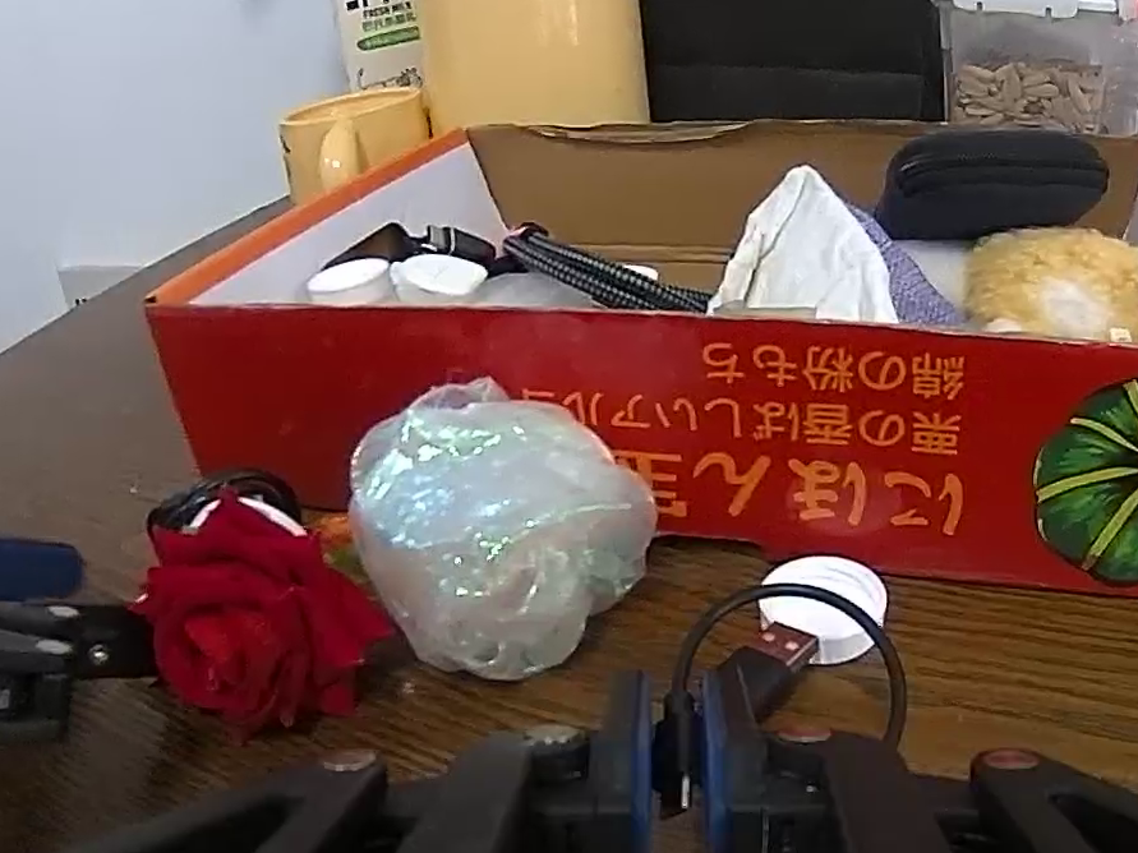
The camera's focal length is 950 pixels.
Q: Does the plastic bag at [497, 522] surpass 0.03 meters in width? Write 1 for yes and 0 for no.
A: 1
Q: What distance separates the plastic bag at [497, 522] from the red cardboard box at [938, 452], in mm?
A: The distance is about 99 millimeters.
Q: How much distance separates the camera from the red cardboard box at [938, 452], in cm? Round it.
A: Roughly 21 centimeters from the viewpoint.
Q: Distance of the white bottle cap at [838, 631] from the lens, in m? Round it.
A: I'd estimate 0.21 meters.
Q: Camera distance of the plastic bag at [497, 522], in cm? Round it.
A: About 19 centimeters.
